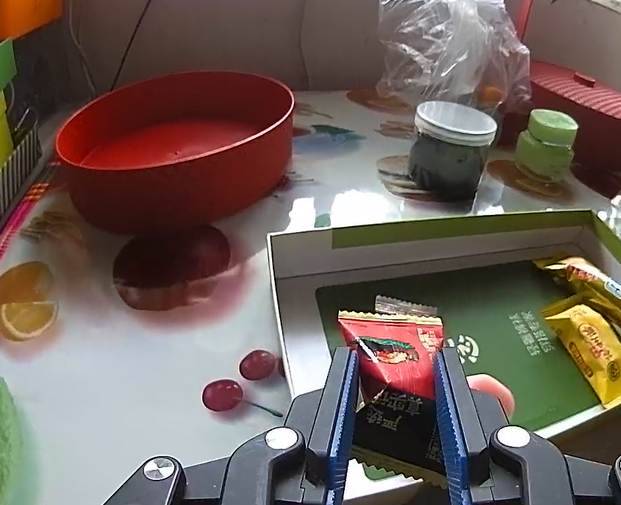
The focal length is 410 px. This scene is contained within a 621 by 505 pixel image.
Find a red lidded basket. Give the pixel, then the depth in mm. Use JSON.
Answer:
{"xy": [586, 103], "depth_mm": 366}

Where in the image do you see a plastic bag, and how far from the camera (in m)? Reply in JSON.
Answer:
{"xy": [446, 18], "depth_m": 0.351}

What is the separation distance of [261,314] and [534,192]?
0.28 metres

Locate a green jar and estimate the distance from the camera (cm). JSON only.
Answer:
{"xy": [546, 143], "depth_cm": 33.5}

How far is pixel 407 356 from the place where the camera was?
4.61 inches

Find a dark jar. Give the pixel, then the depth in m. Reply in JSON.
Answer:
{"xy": [450, 149], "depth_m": 0.313}

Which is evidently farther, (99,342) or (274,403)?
(99,342)

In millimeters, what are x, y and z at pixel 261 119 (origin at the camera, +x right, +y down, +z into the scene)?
(-53, -135, 400)

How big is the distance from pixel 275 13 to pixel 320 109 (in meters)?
0.17

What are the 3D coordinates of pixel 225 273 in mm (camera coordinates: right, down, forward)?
(-55, 13, 256)

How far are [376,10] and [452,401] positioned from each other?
553 mm

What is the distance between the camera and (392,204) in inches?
12.47

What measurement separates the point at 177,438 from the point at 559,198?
14.64 inches

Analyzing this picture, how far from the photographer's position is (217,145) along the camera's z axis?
377 millimetres

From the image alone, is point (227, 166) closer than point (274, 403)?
No

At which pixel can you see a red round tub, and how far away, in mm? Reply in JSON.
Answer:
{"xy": [177, 149], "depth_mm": 373}

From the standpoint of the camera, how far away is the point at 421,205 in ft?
1.04

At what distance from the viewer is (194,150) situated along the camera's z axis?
37.0cm

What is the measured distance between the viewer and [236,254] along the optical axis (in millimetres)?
269

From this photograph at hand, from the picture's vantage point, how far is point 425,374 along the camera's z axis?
110mm

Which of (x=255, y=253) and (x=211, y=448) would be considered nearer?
(x=211, y=448)

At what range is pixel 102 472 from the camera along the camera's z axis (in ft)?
0.51

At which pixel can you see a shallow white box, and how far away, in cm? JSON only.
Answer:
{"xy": [302, 301], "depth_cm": 23.8}
